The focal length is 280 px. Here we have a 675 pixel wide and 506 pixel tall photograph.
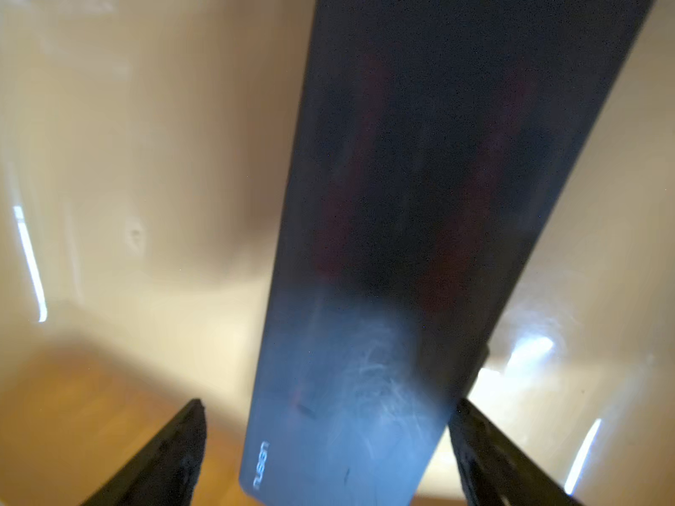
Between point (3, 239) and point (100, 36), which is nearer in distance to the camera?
point (100, 36)

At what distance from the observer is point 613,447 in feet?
0.352

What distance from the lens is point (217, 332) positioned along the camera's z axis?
0.144 m

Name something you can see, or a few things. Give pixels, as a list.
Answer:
- matte black pencil case [414,219]

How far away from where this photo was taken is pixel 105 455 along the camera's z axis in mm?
163

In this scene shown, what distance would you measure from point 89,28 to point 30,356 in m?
0.195

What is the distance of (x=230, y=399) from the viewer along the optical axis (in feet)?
0.510

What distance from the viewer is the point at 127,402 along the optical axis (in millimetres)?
177

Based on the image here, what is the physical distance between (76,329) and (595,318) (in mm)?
276

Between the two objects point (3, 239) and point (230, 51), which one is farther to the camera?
point (3, 239)

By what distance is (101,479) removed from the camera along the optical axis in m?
0.155

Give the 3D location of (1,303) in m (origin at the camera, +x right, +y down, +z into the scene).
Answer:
(-0.219, 0.031, 0.169)

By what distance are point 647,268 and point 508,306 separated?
37mm

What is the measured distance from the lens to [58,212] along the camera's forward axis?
15.5 centimetres

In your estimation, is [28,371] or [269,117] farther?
[28,371]

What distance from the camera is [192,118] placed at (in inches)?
4.54

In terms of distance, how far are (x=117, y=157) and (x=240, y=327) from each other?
0.099m

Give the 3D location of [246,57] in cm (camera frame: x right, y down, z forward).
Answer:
(-3.5, -6.9, 10.4)
